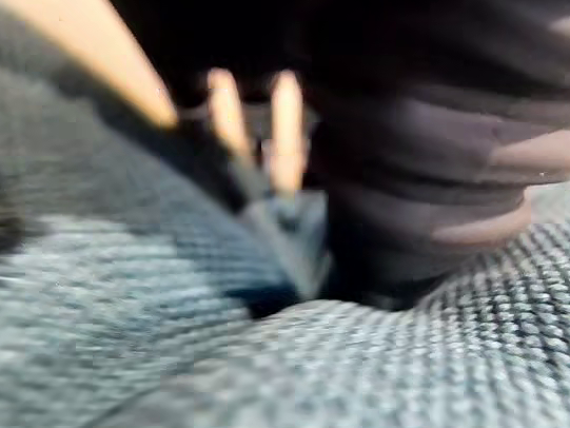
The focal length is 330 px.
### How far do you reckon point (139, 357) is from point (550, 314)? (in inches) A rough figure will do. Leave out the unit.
3

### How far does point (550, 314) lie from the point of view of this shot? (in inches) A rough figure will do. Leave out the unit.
2

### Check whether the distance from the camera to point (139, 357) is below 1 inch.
no

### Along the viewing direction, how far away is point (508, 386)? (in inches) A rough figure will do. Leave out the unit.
2

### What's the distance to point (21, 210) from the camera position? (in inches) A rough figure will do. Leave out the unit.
3

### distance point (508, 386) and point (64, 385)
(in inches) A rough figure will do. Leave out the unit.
3

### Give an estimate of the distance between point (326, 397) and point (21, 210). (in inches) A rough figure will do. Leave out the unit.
3

